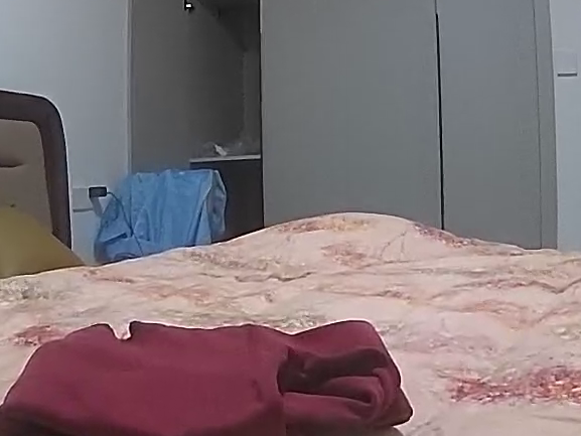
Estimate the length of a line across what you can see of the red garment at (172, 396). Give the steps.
Physical size ~ 24.5 cm
Endpoints: (3, 402), (402, 390)
Size in pixels = sqrt((402 - 3)**2 + (402 - 390)**2) = 399 px
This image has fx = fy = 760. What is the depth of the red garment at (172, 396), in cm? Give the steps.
Depth = focal length * physical size / size in pixels = 760 * 24.5 / 399 = 46.7 cm
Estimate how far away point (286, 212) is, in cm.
335.4
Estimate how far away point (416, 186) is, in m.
3.159
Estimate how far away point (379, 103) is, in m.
3.183
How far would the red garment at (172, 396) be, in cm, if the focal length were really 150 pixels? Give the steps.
Depth = focal length * physical size / size in pixels = 150 * 24.5 / 399 = 9.2 cm
